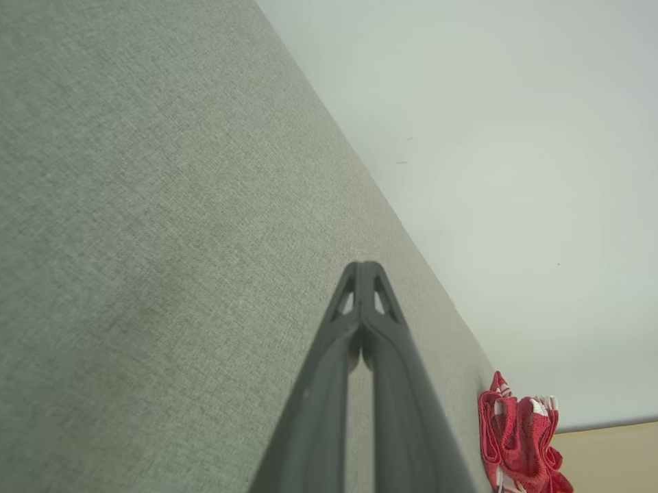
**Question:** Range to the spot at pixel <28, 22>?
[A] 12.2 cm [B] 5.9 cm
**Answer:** A

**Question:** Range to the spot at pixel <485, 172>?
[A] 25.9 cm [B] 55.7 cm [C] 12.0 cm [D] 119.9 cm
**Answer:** B

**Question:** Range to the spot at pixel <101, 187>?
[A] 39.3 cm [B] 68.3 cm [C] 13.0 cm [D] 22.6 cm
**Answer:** C

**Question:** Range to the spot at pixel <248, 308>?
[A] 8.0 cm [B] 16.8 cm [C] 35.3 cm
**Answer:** B

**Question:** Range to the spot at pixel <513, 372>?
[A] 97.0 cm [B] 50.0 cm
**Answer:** A

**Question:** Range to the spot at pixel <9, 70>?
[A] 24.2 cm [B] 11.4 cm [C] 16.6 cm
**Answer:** B

